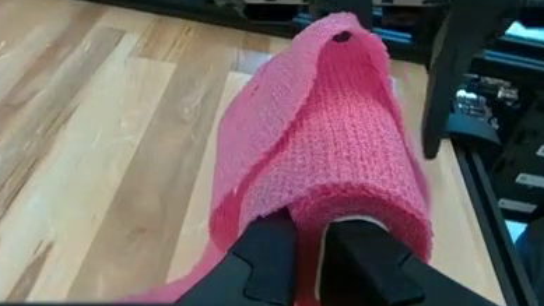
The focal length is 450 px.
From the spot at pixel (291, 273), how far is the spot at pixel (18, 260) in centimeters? 20.6 cm
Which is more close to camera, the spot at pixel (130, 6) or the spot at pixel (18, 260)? the spot at pixel (18, 260)
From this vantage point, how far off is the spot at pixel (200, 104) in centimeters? 34.9 cm
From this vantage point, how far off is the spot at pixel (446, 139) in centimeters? 37.1 cm
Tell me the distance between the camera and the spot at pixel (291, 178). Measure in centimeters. 9.6 cm
